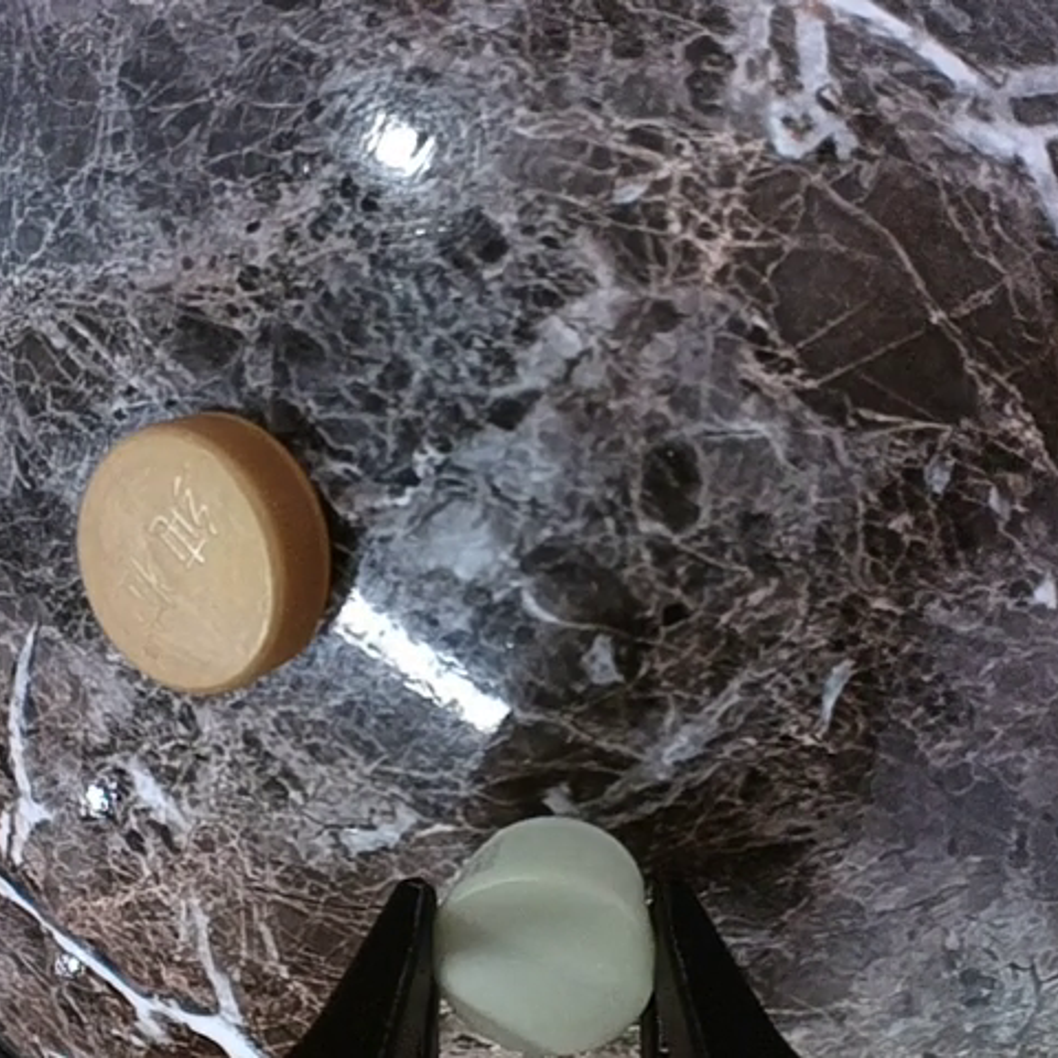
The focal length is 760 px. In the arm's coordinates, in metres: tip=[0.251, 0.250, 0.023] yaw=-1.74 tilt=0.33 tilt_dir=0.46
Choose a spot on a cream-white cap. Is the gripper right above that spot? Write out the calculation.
Cream-white cap: pixel (545, 929)
Where the gripper would land: (543, 914)
Offset right in the picture ≈ 0.003 m
Offset up in the picture ≈ 0.008 m
Picture right, in the arm's axes = (cos(yaw), sin(yaw)) = (cos(-1.74), sin(-1.74)) = (-0.168, -0.986)
Picture up, in the arm's axes = (-sin(yaw), cos(yaw)) = (0.986, -0.168)
Move = offset right * picture right + offset up * picture up = 0.003 * (-0.168, -0.986) + 0.008 * (0.986, -0.168) = (0.007, -0.004) m
Target = tip + move = (0.251, 0.250) + (0.007, -0.004) = (0.258, 0.246) m
Distance to move = sqrt(0.007^2 + (-0.004)^2) = 0.008 m
Lined up (within 0.02 m)? 0.008 < 0.02, so yes
